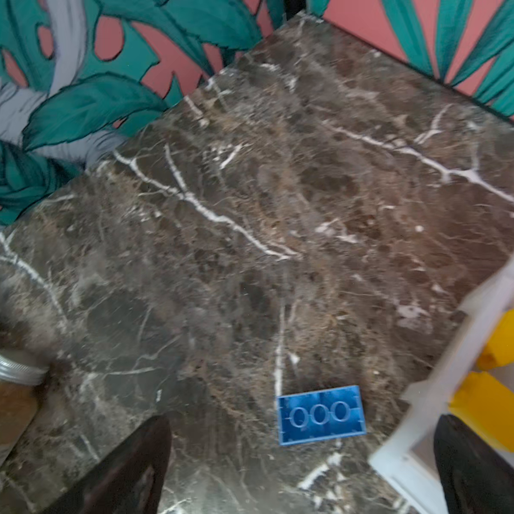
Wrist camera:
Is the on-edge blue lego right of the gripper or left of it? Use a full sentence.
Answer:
To reach the on-edge blue lego, the hand has to go right.
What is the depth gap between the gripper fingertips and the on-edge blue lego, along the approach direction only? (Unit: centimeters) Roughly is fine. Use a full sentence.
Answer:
The gripper's remaining advance to be level with the on-edge blue lego is 9 cm.
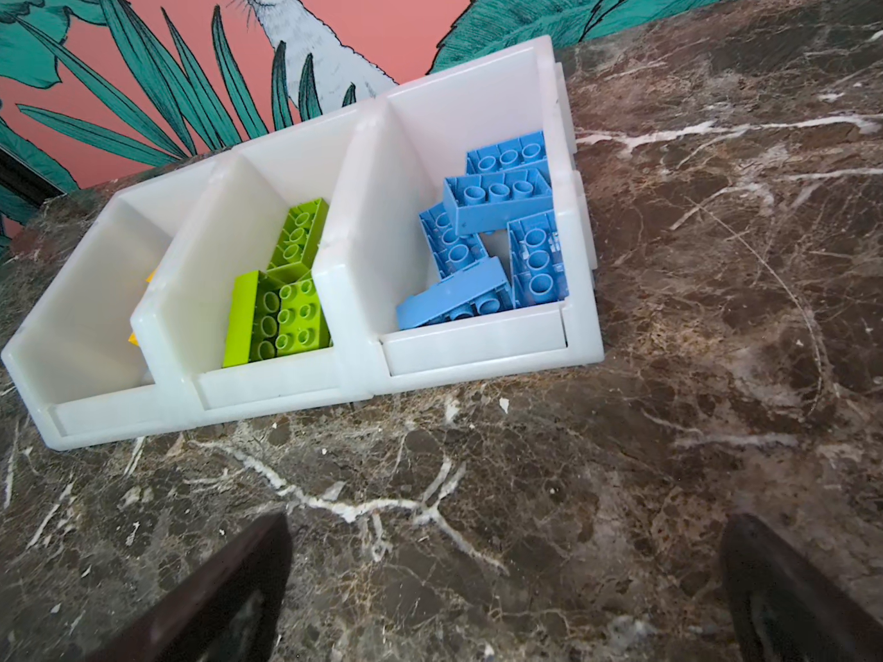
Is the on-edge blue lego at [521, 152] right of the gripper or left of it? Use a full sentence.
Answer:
To reach the on-edge blue lego at [521, 152], the hand has to go right.
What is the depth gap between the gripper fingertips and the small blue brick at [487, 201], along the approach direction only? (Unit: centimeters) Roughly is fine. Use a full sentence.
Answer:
The gripper's remaining advance to be level with the small blue brick at [487, 201] is 20 cm.
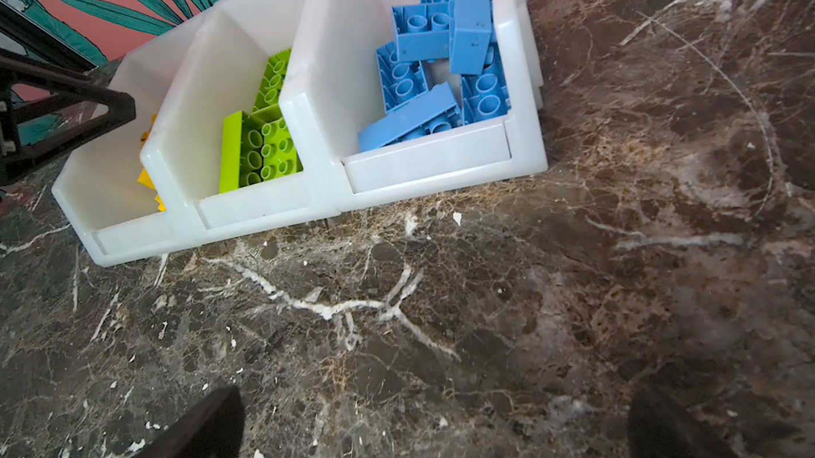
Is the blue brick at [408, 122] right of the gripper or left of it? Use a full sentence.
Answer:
To reach the blue brick at [408, 122], the hand has to go left.
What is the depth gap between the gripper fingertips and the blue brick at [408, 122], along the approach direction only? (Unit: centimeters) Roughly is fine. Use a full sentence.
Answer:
The gripper's remaining advance to be level with the blue brick at [408, 122] is 15 cm.
